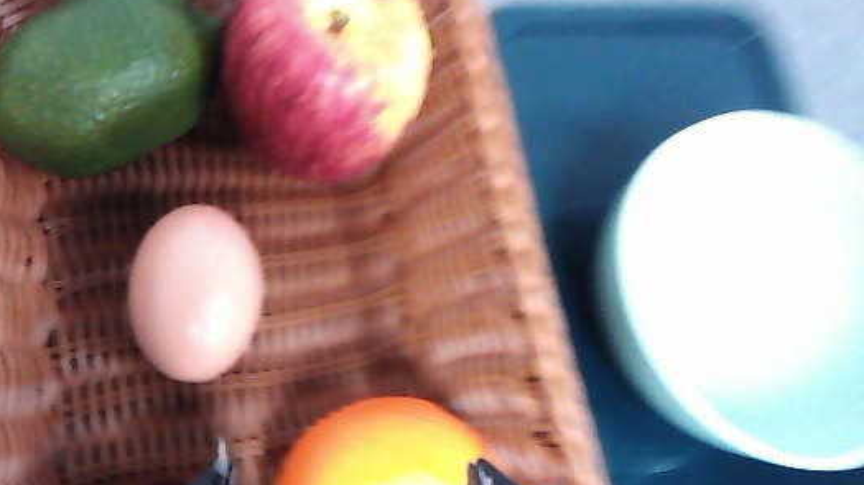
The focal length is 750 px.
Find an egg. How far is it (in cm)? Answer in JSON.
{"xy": [196, 280], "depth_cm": 23.8}
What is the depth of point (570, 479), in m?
0.241
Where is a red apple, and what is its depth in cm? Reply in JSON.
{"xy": [328, 50], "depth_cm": 23.4}
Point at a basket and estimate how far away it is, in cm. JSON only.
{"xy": [408, 273], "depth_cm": 29.3}
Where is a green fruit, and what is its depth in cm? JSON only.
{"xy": [101, 79], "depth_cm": 23.3}
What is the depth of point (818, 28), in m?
0.401
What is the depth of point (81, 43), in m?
0.231
